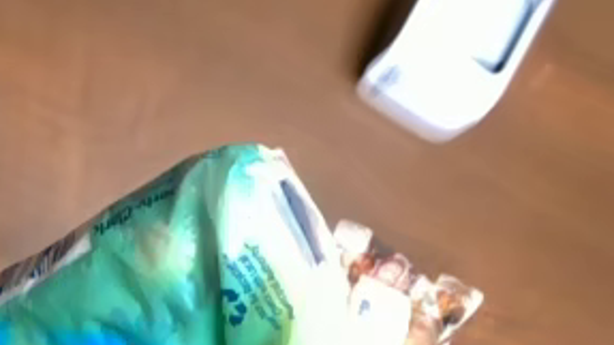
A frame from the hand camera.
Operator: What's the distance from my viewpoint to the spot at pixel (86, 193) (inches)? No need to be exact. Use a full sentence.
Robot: In this image, the depth of the spot at pixel (86, 193) is roughly 17 inches.
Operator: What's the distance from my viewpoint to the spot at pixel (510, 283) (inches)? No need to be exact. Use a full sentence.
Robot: In this image, the depth of the spot at pixel (510, 283) is roughly 22 inches.
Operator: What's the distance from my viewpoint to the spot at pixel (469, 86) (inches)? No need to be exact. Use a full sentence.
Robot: In this image, the depth of the spot at pixel (469, 86) is roughly 19 inches.
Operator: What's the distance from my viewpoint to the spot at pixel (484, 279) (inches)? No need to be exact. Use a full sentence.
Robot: In this image, the depth of the spot at pixel (484, 279) is roughly 21 inches.
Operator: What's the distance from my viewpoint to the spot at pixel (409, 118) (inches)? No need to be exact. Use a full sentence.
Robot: In this image, the depth of the spot at pixel (409, 118) is roughly 21 inches.
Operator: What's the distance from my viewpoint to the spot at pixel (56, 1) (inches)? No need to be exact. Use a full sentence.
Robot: In this image, the depth of the spot at pixel (56, 1) is roughly 17 inches.
